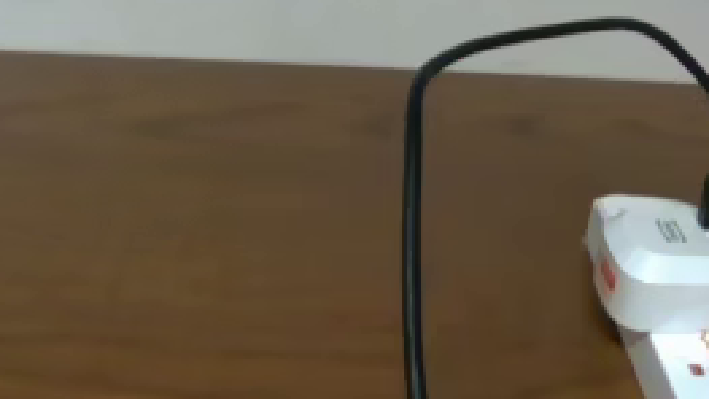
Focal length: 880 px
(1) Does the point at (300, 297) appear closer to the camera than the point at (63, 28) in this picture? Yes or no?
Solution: yes
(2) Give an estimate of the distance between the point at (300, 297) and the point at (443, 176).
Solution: 13.4 cm
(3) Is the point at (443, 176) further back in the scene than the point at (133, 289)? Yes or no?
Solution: yes
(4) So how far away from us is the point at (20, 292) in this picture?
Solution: 39.9 cm
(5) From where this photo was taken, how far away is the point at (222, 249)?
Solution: 42.7 cm
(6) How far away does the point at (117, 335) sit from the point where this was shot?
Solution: 37.4 cm
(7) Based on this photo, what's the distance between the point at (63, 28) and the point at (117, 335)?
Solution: 31.4 cm
